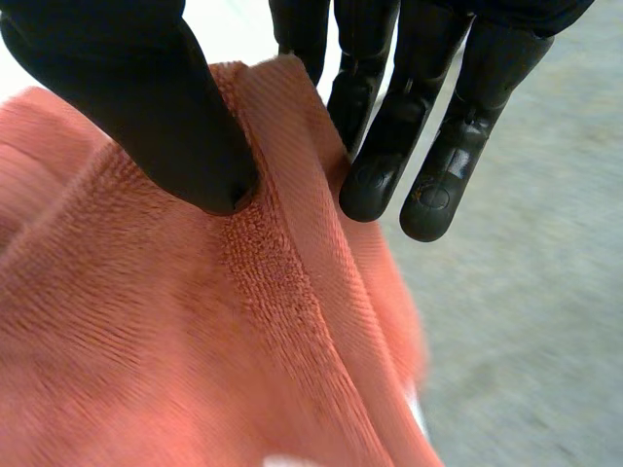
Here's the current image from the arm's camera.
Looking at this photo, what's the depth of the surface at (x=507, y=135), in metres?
0.665
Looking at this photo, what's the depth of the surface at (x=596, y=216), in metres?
0.549
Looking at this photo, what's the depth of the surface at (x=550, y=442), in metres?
0.486
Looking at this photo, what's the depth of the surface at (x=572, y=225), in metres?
0.561
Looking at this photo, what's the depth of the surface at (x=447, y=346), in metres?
0.594
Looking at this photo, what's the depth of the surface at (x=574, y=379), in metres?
0.495
